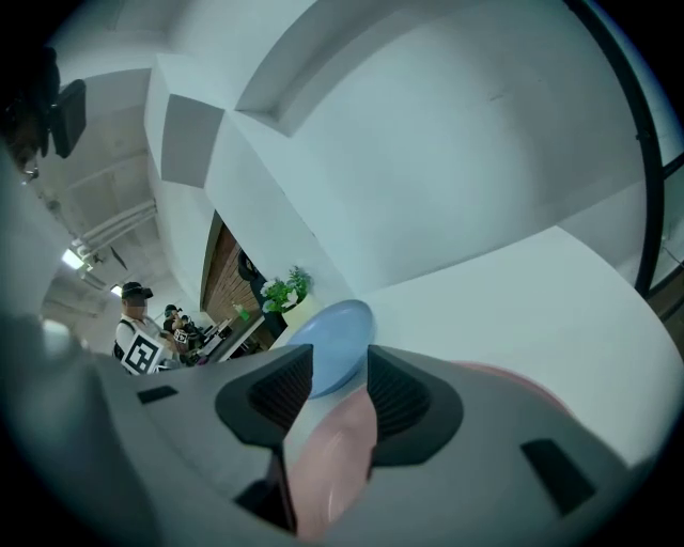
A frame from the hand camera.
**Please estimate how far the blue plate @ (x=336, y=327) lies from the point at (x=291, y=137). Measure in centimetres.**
64.8 cm

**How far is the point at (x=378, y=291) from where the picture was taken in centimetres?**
41.7 cm

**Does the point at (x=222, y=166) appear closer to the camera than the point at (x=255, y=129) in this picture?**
no

